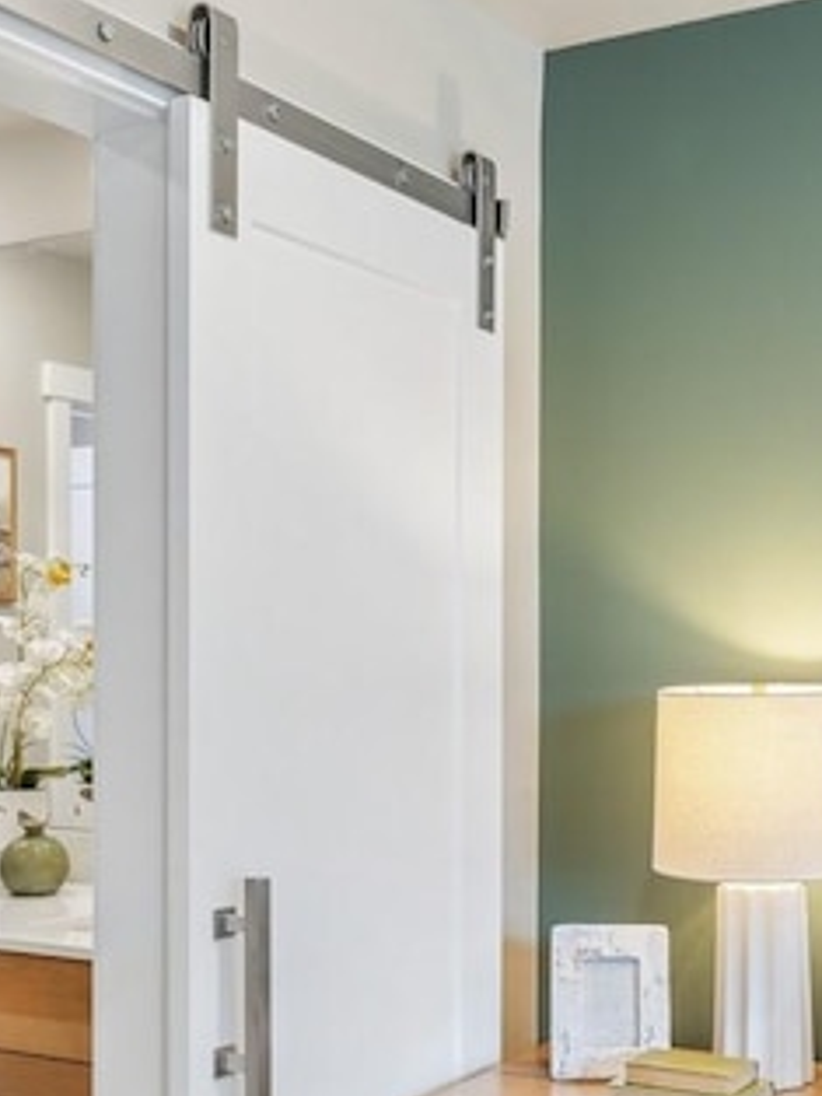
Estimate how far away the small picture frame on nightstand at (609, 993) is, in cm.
278.3
